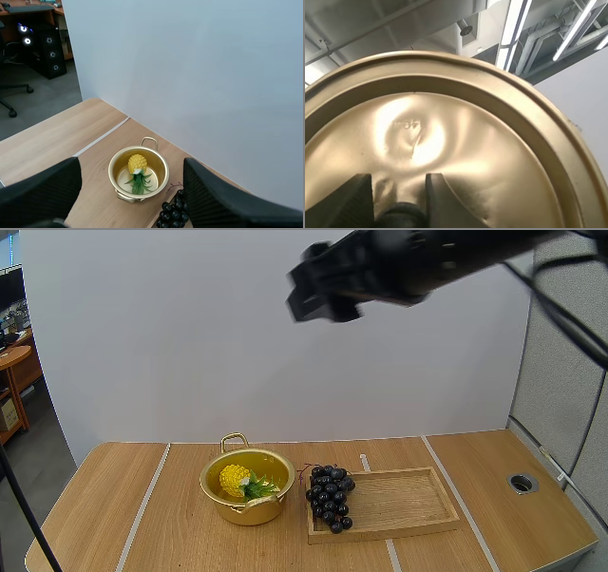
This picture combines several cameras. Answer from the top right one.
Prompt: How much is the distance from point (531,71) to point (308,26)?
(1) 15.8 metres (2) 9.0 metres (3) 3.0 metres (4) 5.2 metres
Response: (3)

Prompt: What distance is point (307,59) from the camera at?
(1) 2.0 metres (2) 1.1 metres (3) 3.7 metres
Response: (1)

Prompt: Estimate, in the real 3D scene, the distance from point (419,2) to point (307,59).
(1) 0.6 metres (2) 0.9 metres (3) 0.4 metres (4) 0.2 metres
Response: (2)

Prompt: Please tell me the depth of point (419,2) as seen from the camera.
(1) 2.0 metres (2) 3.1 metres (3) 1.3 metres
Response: (1)

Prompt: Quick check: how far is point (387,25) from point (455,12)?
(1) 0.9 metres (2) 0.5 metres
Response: (2)

